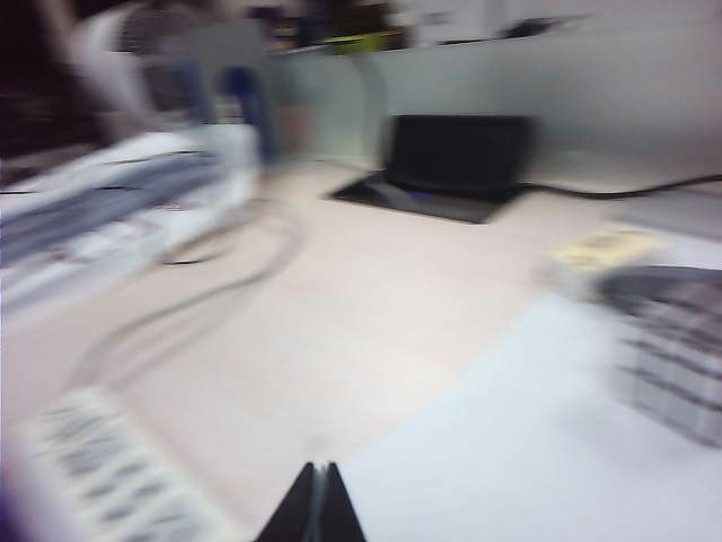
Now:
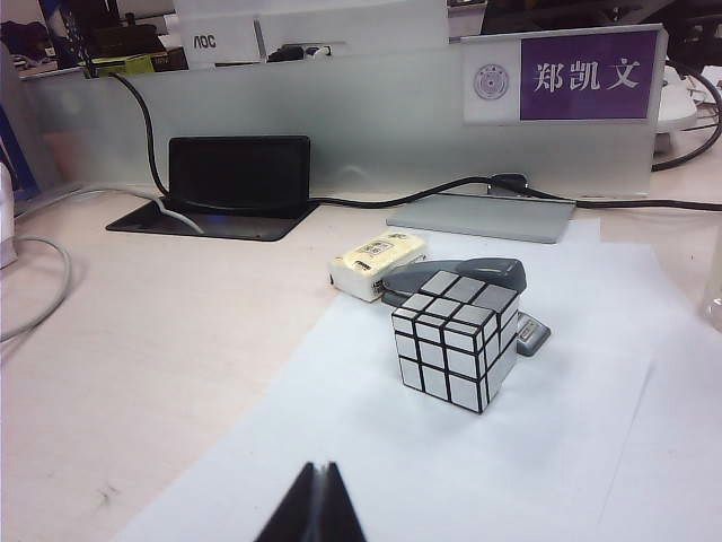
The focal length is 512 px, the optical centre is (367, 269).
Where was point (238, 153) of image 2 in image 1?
[456, 132]
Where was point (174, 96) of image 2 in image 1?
[402, 74]
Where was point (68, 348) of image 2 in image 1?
[292, 299]
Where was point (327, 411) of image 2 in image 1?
[531, 410]
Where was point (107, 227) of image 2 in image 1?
[330, 196]
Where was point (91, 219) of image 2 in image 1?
[316, 187]
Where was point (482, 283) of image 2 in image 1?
out of view
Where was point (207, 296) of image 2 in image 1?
[413, 271]
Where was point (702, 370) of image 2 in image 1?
out of view
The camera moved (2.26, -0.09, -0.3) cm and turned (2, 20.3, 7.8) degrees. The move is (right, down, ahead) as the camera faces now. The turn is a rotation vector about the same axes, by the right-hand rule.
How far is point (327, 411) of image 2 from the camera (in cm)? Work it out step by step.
In image 1: (531, 410)
Lens distortion: small
Corrected for the turn = (531, 410) rotated by (-2, -20.3, -7.8) degrees = (363, 411)
Parallax in x = 363 - 327 = 36 px
Pixels from centre = 363 - 367 = -4 px
Depth = (focal length * move right - pixels from centre * move ahead) / parallax = (512 * 2.26 - (-4) * (-0.3)) / 36 = (1157.12 - 1.2) / 36 = 1155.92 / 36 = 32.1 cm
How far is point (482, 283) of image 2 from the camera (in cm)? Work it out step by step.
In image 1: out of view, so can't triangulate
Depth ~ 32.9 cm
